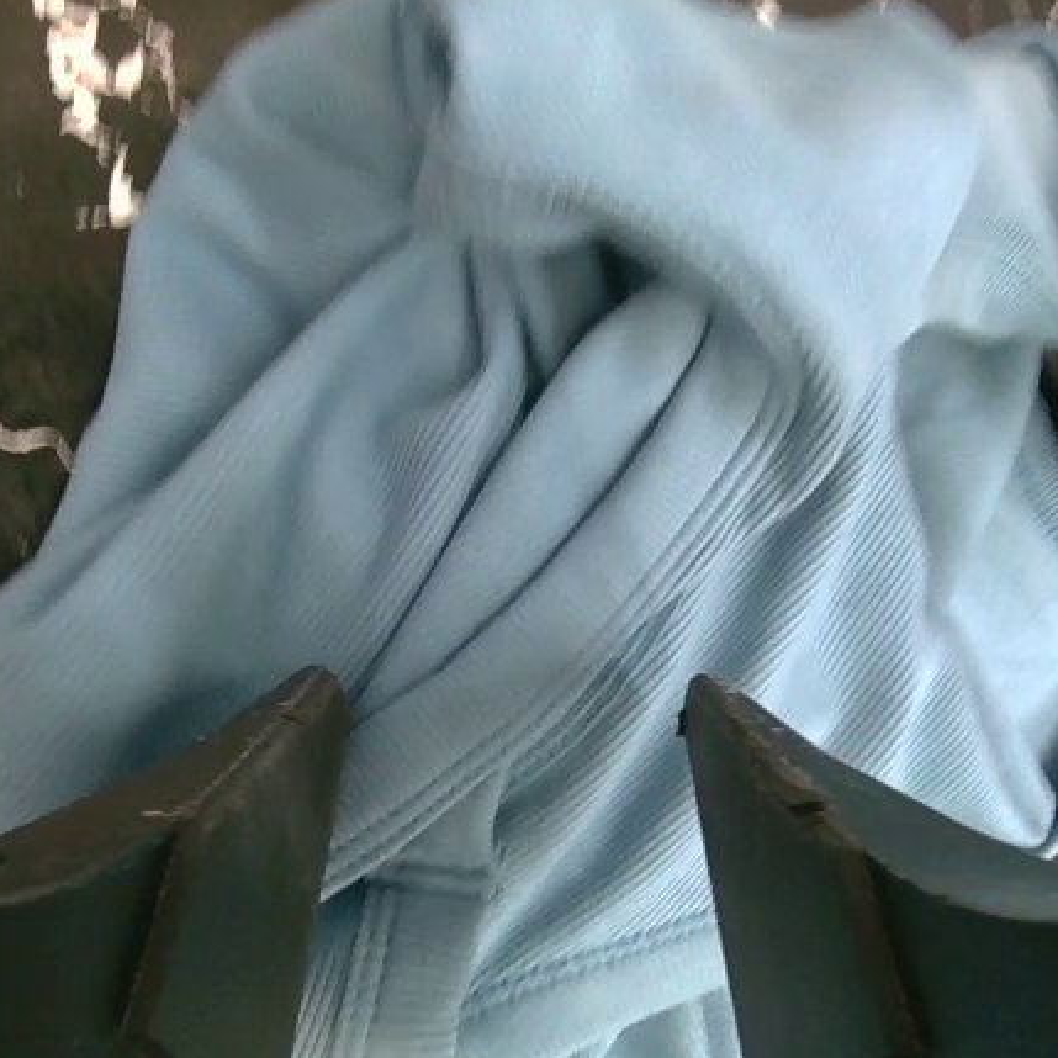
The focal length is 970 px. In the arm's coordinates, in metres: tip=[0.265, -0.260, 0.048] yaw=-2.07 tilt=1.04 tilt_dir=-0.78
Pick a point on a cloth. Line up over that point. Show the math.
Cloth: at (585, 334)
Spot straight below the gripper: (513, 703)
Gap right in the picture ≈ 0.007 m
Gap up in the picture ≈ 0.058 m
Picture right, in the arm's axes = (cos(yaw), sin(yaw)) = (cos(-2.07), sin(-2.07)) = (-0.479, -0.878)
Picture up, in the arm's axes = (-sin(yaw), cos(yaw)) = (0.878, -0.479)
Move = gap right · picture right + gap up · picture up = 0.007 · (-0.479, -0.878) + 0.058 · (0.878, -0.479) = (0.048, -0.034) m
Target = tip + move = (0.265, -0.260) + (0.048, -0.034) = (0.313, -0.294) m
Length of the move = √(0.048² + (-0.034)²) = 0.059 m
Lined up to begin with (within 0.02 m)? 0.059 ≥ 0.02, so no
